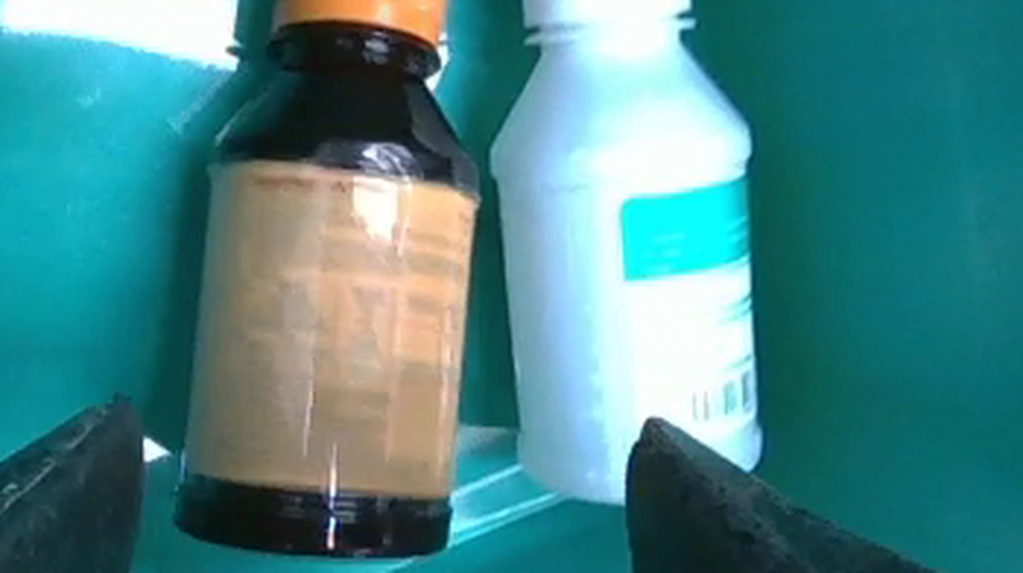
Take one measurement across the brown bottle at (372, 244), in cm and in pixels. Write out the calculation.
Real size ≈ 4.1 cm
Edges: (209, 230), (468, 253)
Apparent size = √((468 − 209)² + (253 − 230)²) = 260 px
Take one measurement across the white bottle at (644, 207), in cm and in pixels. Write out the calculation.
Real size ≈ 4.1 cm
Edges: (500, 222), (744, 198)
Apparent size = √((744 − 500)² + (222 − 198)²) = 245 px
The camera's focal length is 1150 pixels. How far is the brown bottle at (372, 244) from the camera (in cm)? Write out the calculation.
Depth = focal length × real size ÷ apparent size = 1150 × 4.1 ÷ 260 = 18.1 cm
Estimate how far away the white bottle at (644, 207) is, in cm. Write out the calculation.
Depth = focal length × real size ÷ apparent size = 1150 × 4.1 ÷ 245 = 19.2 cm
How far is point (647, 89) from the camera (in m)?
0.189
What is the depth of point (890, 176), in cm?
18.6
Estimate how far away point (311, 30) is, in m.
0.180
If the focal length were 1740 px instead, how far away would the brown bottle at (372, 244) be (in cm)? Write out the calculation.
Depth = focal length × real size ÷ apparent size = 1740 × 4.1 ÷ 260 = 27.4 cm
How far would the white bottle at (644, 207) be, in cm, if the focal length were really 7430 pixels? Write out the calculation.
Depth = focal length × real size ÷ apparent size = 7430 × 4.1 ÷ 245 = 124.3 cm
